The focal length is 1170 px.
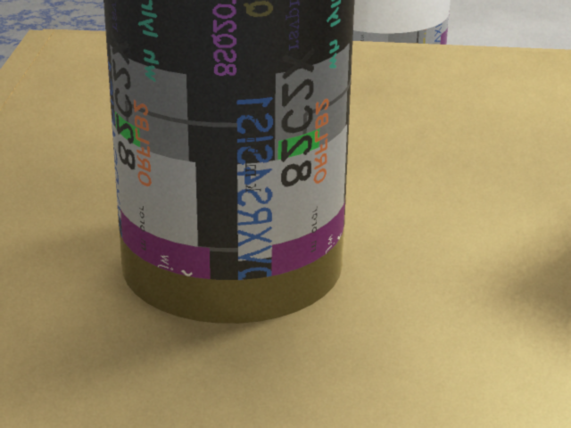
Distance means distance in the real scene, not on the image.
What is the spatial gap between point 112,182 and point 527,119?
16.6 cm

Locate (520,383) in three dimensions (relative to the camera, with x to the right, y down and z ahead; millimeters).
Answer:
(63, 46, 314)

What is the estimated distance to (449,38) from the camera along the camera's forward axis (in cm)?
101.4

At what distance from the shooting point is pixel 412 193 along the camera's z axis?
1.333ft

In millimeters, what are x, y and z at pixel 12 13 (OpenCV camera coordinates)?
(-874, -642, 3738)

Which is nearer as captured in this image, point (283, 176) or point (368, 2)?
point (283, 176)

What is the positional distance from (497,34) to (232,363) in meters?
0.759

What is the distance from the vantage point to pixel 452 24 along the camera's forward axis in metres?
1.045

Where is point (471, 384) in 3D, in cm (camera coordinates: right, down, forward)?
(5.0, 4.6, 31.4)

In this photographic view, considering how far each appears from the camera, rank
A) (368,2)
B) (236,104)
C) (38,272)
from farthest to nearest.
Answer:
1. (368,2)
2. (38,272)
3. (236,104)

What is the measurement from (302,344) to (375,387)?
0.089 feet

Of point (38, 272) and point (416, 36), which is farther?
point (416, 36)

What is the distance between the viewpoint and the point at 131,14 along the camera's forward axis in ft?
0.985

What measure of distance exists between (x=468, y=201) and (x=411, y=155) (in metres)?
0.038

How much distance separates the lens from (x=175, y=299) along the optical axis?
0.337 metres

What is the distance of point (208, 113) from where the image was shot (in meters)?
0.304

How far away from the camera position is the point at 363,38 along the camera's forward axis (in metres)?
0.611

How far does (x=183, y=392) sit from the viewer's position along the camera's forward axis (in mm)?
309

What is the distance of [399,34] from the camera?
60.9 cm

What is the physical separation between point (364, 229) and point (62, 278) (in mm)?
99

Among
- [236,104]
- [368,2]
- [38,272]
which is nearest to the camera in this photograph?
[236,104]

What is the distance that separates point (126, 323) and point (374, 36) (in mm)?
314
